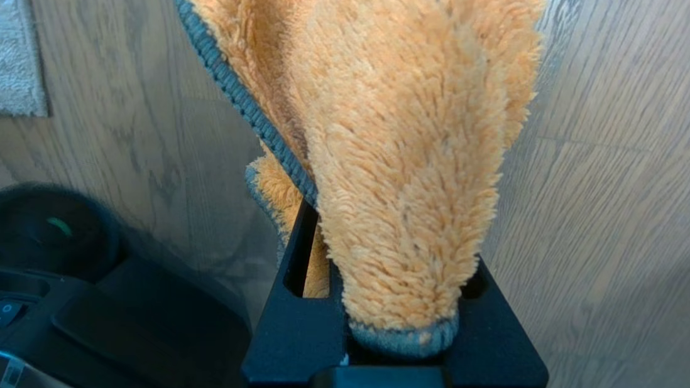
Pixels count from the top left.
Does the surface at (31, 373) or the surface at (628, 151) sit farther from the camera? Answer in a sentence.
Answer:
The farther one is the surface at (628, 151).
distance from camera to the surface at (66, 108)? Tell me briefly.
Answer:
Roughly 43.5 cm from the viewpoint.
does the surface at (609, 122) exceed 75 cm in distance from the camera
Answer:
No.
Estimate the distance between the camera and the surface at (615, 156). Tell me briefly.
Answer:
Roughly 43.8 cm from the viewpoint.
